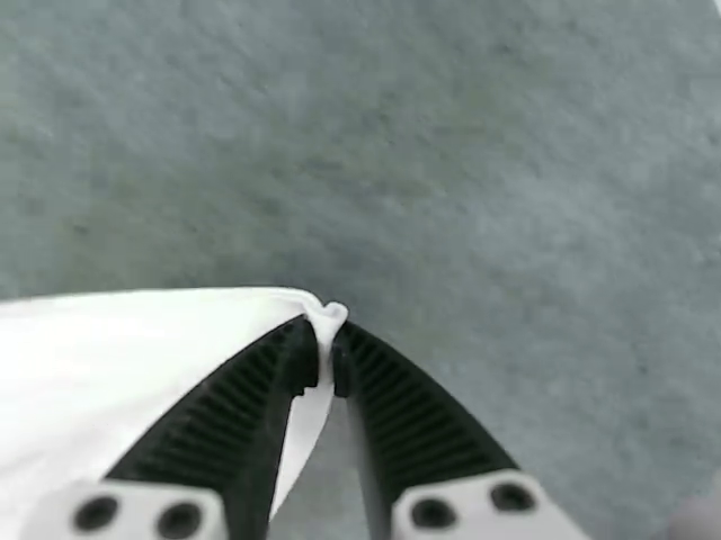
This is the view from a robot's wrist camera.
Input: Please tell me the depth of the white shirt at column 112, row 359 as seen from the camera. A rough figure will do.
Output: 7in
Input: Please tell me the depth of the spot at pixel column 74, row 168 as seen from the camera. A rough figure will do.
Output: 7in
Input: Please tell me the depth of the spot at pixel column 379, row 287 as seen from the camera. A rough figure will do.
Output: 8in
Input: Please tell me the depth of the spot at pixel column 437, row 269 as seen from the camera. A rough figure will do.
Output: 8in
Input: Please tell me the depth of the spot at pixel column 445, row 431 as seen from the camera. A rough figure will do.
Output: 4in
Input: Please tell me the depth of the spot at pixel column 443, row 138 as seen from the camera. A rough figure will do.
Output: 8in
